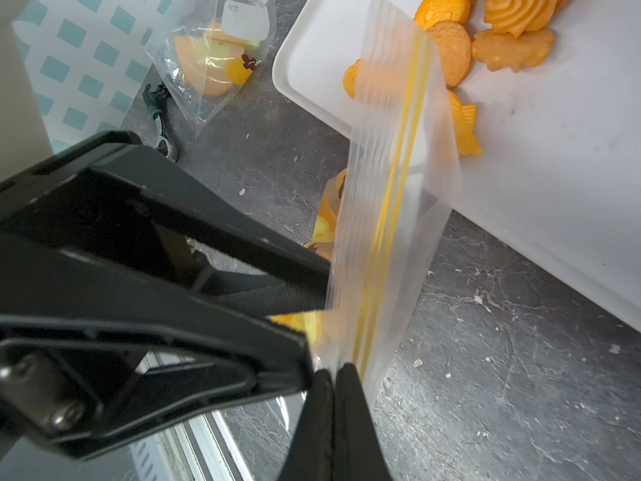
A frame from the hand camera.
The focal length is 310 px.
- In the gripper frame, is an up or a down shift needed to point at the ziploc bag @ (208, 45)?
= up
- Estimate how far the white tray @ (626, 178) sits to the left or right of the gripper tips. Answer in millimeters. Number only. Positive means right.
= 157
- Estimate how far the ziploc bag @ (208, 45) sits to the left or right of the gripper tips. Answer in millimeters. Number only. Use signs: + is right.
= -121
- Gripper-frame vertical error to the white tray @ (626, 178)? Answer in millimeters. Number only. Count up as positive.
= 29
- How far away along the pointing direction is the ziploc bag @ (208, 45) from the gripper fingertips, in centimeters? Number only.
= 27.9
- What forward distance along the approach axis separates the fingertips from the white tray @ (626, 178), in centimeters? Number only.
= 9.7
